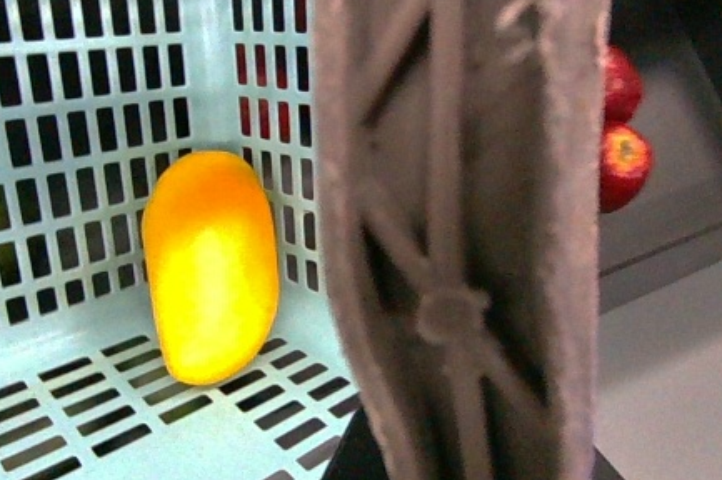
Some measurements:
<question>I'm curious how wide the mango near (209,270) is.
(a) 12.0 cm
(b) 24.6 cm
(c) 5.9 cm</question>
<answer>c</answer>
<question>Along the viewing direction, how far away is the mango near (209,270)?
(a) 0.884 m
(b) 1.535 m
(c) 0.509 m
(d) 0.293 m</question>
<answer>d</answer>
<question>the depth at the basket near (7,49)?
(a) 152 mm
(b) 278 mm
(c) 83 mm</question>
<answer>b</answer>
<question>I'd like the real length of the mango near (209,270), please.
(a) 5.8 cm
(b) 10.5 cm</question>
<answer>b</answer>
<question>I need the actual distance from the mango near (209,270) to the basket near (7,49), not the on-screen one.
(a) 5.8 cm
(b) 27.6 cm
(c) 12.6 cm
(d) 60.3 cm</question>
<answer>c</answer>
